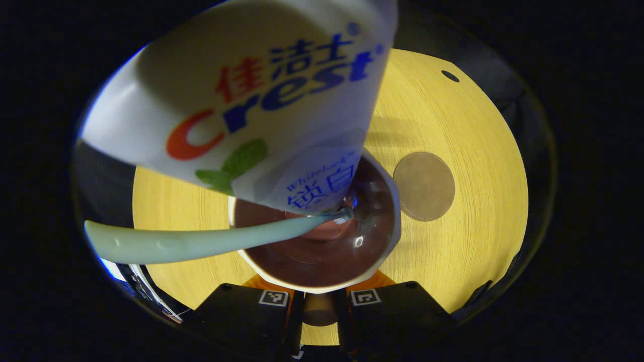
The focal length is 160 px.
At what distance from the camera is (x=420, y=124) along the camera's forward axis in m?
0.262

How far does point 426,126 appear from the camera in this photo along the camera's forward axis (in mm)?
261

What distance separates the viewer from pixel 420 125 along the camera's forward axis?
0.262m

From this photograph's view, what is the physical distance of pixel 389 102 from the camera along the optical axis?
0.269 meters
